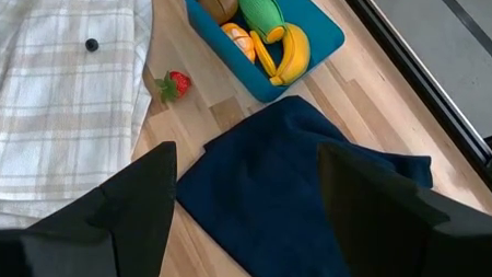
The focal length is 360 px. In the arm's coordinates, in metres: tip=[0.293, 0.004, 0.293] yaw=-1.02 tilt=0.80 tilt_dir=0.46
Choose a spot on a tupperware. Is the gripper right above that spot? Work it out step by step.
Tupperware: at (318, 27)
Spot straight below the gripper: (200, 231)
Offset right in the picture ≈ 0.146 m
Offset up in the picture ≈ 0.247 m
Picture right, in the arm's axes = (cos(yaw), sin(yaw)) = (cos(-1.02), sin(-1.02)) = (0.523, -0.852)
Picture up, in the arm's axes = (-sin(yaw), cos(yaw)) = (0.852, 0.523)
Move = offset right · picture right + offset up · picture up = 0.146 · (0.523, -0.852) + 0.247 · (0.852, 0.523) = (0.287, 0.005) m
New position = tip + move = (0.293, 0.004) + (0.287, 0.005) = (0.580, 0.009) m
Length of the move = √(0.287² + 0.005²) = 0.287 m
Lined up (within 0.02 m)? 0.287 ≥ 0.02, so no
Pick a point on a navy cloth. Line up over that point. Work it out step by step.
Navy cloth: at (300, 184)
Spot straight below the gripper: (200, 231)
Offset right in the picture ≈ 0.113 m
Offset up in the picture ≈ 0.052 m
Picture right, in the arm's axes = (cos(yaw), sin(yaw)) = (cos(-1.02), sin(-1.02)) = (0.523, -0.852)
Picture up, in the arm's axes = (-sin(yaw), cos(yaw)) = (0.852, 0.523)
Move = offset right · picture right + offset up · picture up = 0.113 · (0.523, -0.852) + 0.052 · (0.852, 0.523) = (0.103, -0.069) m
New position = tip + move = (0.293, 0.004) + (0.103, -0.069) = (0.396, -0.065) m
Length of the move = √(0.103² + (-0.069)²) = 0.124 m
Already lined up (within 0.02 m)? 0.124 ≥ 0.02, so no
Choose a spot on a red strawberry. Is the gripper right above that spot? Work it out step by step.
Red strawberry: at (178, 84)
Spot straight below the gripper: (200, 231)
Offset right in the picture ≈ -0.031 m
Offset up in the picture ≈ 0.161 m
Picture right, in the arm's axes = (cos(yaw), sin(yaw)) = (cos(-1.02), sin(-1.02)) = (0.523, -0.852)
Picture up, in the arm's axes = (-sin(yaw), cos(yaw)) = (0.852, 0.523)
Move = offset right · picture right + offset up · picture up = -0.031 · (0.523, -0.852) + 0.161 · (0.852, 0.523) = (0.121, 0.111) m
New position = tip + move = (0.293, 0.004) + (0.121, 0.111) = (0.414, 0.115) m
Length of the move = √(0.121² + 0.111²) = 0.164 m
Lined up (within 0.02 m)? 0.164 ≥ 0.02, so no
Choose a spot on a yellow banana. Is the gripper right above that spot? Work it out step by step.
Yellow banana: at (291, 53)
Spot straight below the gripper: (200, 231)
Offset right in the picture ≈ 0.111 m
Offset up in the picture ≈ 0.215 m
Picture right, in the arm's axes = (cos(yaw), sin(yaw)) = (cos(-1.02), sin(-1.02)) = (0.523, -0.852)
Picture up, in the arm's axes = (-sin(yaw), cos(yaw)) = (0.852, 0.523)
Move = offset right · picture right + offset up · picture up = 0.111 · (0.523, -0.852) + 0.215 · (0.852, 0.523) = (0.241, 0.018) m
New position = tip + move = (0.293, 0.004) + (0.241, 0.018) = (0.534, 0.022) m
Length of the move = √(0.241² + 0.018²) = 0.242 m
Lined up (within 0.02 m)? 0.242 ≥ 0.02, so no
